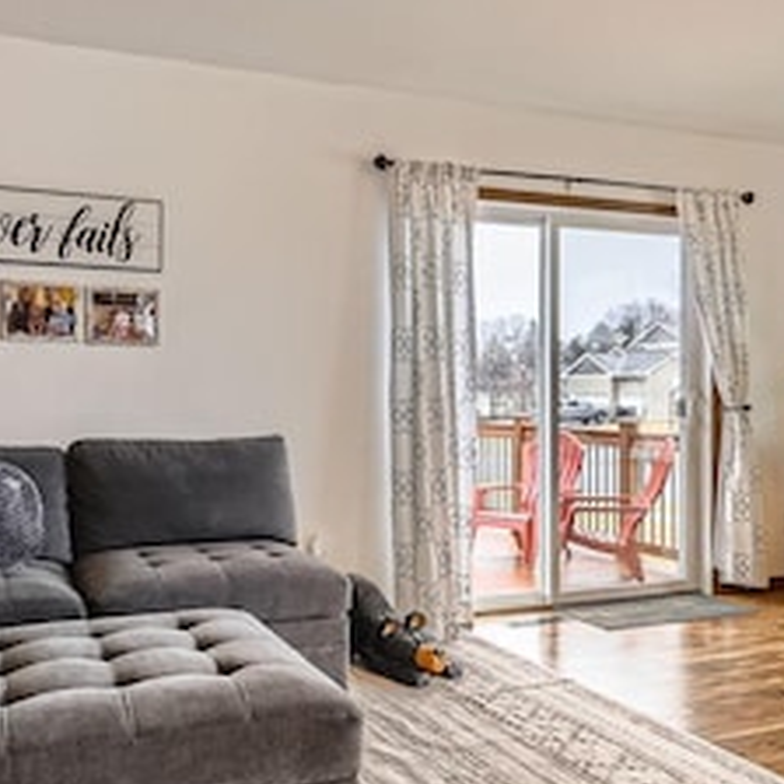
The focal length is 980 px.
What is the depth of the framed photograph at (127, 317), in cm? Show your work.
Endpoints: (85, 317), (160, 317)
Physical span ≈ 29.2 cm
Span in the image = 160 - 85 = 75 px
Depth = focal length · physical span / span in the image = 980 · 29.2 / 75 = 381.5 cm
